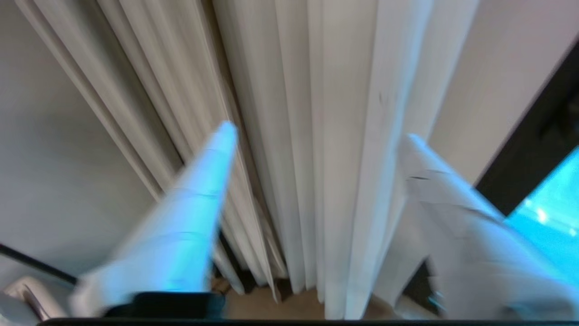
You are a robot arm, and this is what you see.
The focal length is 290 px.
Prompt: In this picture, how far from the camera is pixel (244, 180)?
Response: Roughly 62.6cm.

